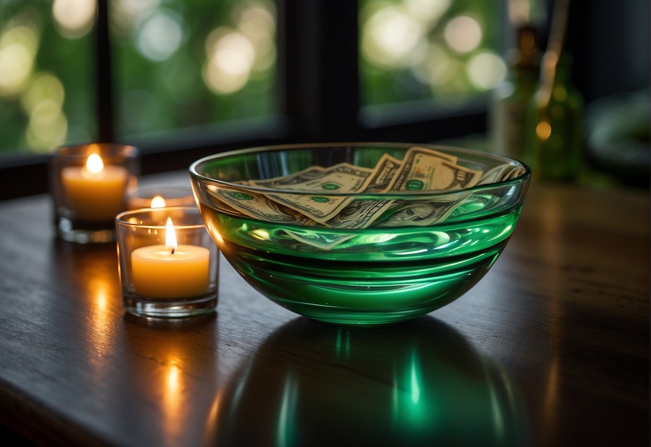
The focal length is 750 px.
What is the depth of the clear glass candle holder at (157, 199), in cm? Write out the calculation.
Edges: (128, 199), (193, 195)
Real span ≈ 7.8 cm
Apparent span = √((193 − 128)² + (199 − 195)²) = 65 px
Depth = focal length × real span / apparent span = 750 × 7.8 / 65 = 90.0 cm
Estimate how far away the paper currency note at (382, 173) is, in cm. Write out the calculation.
Edges: (392, 156), (369, 192)
Real span ≈ 4.2 cm
Apparent span = √((392 − 369)² + (192 − 156)²) = 43 px
Depth = focal length × real span / apparent span = 750 × 4.2 / 43 = 73.3 cm
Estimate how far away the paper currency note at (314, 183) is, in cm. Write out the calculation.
Edges: (266, 196), (372, 169)
Real span ≈ 10.9 cm
Apparent span = √((372 − 266)² + (196 − 169)²) = 109 px
Depth = focal length × real span / apparent span = 750 × 10.9 / 109 = 75.0 cm
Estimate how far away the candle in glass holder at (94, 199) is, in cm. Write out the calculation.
Edges: (94, 143), (94, 242)
Real span ≈ 12.2 cm
Apparent span = 242 − 143 = 99 px
Depth = focal length × real span / apparent span = 750 × 12.2 / 99 = 92.4 cm
